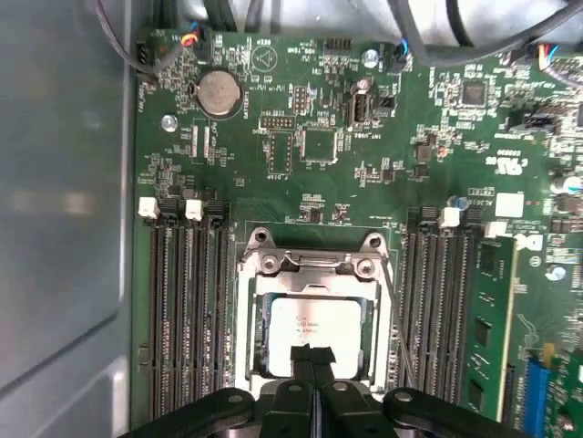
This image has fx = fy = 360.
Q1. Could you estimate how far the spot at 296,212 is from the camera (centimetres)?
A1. Roughly 17.9 cm

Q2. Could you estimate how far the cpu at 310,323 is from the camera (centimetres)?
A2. Roughly 17.4 cm

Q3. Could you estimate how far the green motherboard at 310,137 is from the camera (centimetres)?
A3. Roughly 17.6 cm

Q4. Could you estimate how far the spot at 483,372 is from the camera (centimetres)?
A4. Roughly 16.4 cm

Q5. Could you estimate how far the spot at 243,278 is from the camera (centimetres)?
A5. Roughly 17.8 cm

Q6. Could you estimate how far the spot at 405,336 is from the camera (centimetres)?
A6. Roughly 18.1 cm

